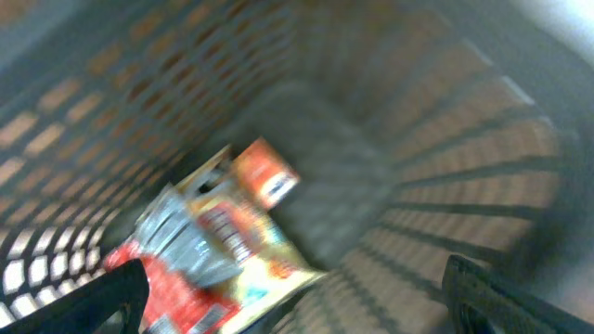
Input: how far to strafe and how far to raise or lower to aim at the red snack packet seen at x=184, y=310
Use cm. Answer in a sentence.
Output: The alignment correction needed for the red snack packet seen at x=184, y=310 in the gripper's frame is 12.2 centimeters to the left and 20.8 centimeters down.
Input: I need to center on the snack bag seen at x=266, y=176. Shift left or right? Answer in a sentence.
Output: Relative to my fingers, the snack bag seen at x=266, y=176 is on my left.
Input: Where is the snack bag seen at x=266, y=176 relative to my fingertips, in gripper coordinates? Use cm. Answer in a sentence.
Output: Using the gripper's own axes, the move from the fingertips to the snack bag seen at x=266, y=176 is 3.8 centimeters to the left, 10.1 centimeters down and 25.7 centimeters forward.
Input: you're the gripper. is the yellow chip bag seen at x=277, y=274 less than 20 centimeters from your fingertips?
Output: No.
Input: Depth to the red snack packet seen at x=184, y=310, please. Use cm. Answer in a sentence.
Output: The red snack packet seen at x=184, y=310 has a depth from the camera of 32.3 centimeters.
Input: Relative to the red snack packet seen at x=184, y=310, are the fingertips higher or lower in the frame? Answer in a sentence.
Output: The fingertips are higher in the frame.
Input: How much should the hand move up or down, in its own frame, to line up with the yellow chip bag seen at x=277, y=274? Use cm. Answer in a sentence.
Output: In the tool frame, the vertical correction needed to align with the yellow chip bag seen at x=277, y=274 is 18.3 centimeters down.
